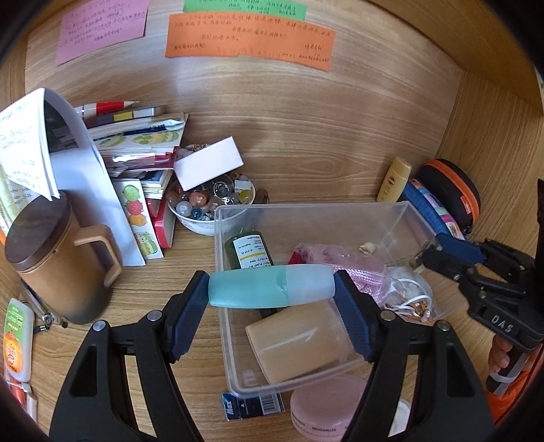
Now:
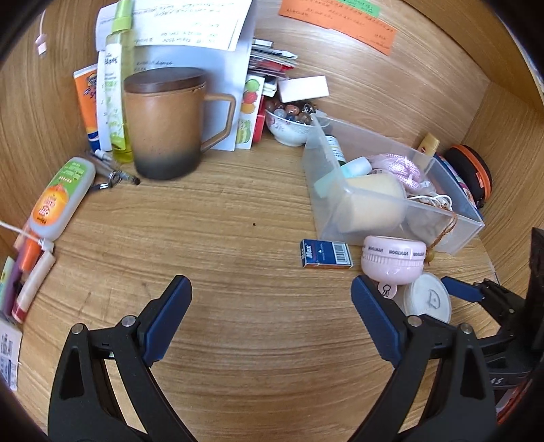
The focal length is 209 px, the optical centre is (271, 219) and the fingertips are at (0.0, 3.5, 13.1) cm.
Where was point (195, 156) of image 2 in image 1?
[100, 296]
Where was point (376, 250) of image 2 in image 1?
[299, 421]
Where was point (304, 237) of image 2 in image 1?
[224, 388]
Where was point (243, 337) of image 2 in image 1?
out of view
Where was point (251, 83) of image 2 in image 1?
[129, 191]
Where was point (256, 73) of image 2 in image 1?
[130, 175]
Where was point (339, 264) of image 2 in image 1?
[268, 414]
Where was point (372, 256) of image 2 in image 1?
[296, 422]
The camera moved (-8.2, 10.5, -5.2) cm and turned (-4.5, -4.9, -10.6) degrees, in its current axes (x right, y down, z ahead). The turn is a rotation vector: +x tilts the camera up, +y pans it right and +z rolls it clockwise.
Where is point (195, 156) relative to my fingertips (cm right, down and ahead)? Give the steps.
Same point in image 1: (100, 296)
Lens distortion: too large to triangulate
Estimated depth ≈ 21.8 cm
Right of the camera ≈ -8.7 cm
Down from the camera ≈ -7.1 cm
From the fingertips = (right, down, depth) - fingertips = (-8.7, -7.1, 21.8) - (0.0, 3.5, 13.1) = (-8.7, -10.6, 8.7) cm
Between the fingers? no
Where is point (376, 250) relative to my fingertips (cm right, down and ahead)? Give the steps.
Same point in image 1: (299, 421)
Lens distortion: too large to triangulate
Estimated depth ≈ 15.2 cm
Right of the camera ≈ 8.4 cm
Down from the camera ≈ 2.4 cm
From the fingertips = (right, down, depth) - fingertips = (8.4, 2.4, 15.2) - (0.0, 3.5, 13.1) = (8.4, -1.1, 2.1) cm
Between the fingers? no
